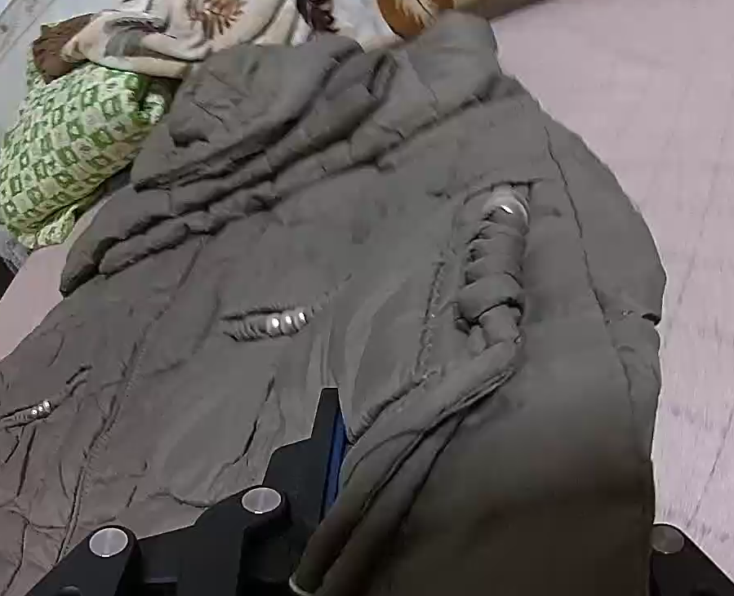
From the viewpoint of this photo, the spot at (233, 260) is 32.6 cm away.
Measured point to point, the spot at (570, 65) and the spot at (233, 231) are 31.5 cm apart.
The camera is separated from the spot at (570, 65) by 37.5 cm.
The camera sees the spot at (300, 211) at a depth of 33.1 cm.
Measured point to point, the spot at (249, 232) and the spot at (13, 268) are 117.7 cm apart.
